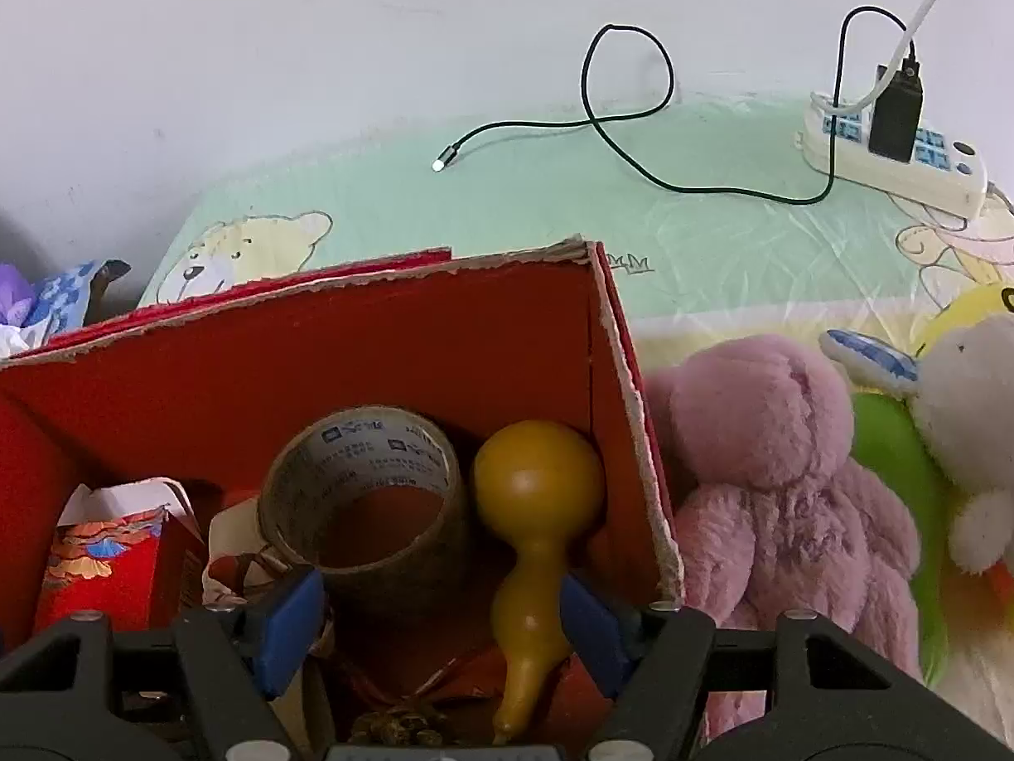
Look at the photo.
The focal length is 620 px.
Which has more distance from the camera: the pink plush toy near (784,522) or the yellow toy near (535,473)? The yellow toy is further.
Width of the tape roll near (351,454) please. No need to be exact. I'd put it at 3 in.
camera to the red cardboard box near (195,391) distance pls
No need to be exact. 10 in from the camera.
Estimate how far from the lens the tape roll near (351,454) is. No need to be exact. 11 in or so.
